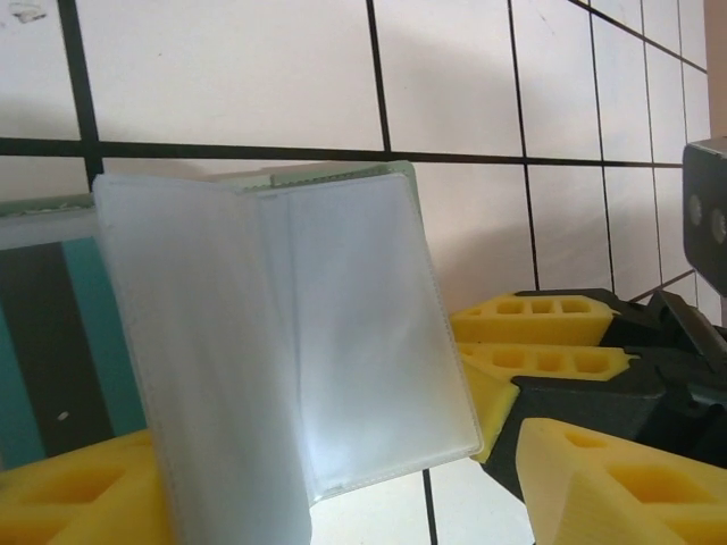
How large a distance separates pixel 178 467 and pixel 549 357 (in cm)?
11.4

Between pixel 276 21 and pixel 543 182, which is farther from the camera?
pixel 543 182

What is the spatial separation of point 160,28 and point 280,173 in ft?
0.16

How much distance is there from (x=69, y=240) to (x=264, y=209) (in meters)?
0.05

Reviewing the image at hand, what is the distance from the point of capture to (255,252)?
122 millimetres

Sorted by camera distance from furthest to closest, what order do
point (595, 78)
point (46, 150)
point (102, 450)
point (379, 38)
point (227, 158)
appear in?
point (595, 78) > point (379, 38) > point (227, 158) > point (46, 150) > point (102, 450)

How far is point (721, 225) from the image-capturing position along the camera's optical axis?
12.6cm

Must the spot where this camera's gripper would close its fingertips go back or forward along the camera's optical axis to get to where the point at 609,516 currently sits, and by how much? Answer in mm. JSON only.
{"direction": "back", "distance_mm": 33}

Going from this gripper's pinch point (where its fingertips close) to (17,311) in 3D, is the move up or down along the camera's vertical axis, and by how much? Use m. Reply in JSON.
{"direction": "up", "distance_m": 0.027}

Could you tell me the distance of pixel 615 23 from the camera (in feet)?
1.03

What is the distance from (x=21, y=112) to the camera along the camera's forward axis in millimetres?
99

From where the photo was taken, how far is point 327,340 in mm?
140

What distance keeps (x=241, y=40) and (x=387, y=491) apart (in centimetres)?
16.1

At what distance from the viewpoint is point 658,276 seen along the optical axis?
1.188ft

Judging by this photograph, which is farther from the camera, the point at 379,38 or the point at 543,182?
the point at 543,182

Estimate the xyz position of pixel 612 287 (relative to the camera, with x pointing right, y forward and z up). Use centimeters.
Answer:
(17.1, 30.4, -0.9)

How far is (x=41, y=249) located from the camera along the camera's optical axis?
92 millimetres

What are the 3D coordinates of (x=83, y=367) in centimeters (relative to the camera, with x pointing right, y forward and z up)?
(-6.0, 9.6, -2.0)

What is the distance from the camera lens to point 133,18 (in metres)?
0.11

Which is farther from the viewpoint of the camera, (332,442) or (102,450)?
(332,442)

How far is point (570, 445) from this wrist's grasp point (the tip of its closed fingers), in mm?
39

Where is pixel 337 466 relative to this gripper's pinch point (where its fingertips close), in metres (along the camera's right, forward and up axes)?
(-0.009, 0.051, -0.027)

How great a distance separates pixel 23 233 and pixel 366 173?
10.3 cm

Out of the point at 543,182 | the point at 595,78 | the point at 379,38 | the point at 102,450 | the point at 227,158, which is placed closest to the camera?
the point at 102,450

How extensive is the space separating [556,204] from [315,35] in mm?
168

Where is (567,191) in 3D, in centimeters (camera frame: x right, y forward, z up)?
(12.1, 26.3, 4.9)

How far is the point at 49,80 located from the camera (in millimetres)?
102
